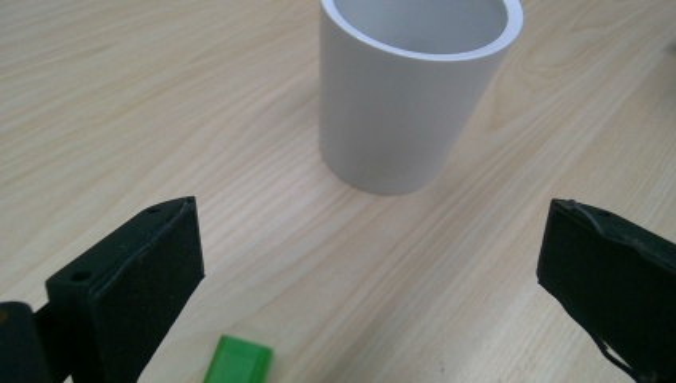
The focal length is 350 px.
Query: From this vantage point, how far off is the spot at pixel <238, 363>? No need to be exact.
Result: 14 cm
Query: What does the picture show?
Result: A pale cup-shaped container and a partly visible green object sit on a light wood-grain surface, with two black gripper fingers at the sides.
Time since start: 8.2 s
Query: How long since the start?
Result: 8.2 seconds
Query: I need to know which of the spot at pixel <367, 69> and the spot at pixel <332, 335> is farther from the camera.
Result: the spot at pixel <332, 335>
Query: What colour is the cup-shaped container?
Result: The cup-shaped container is light grey or white.
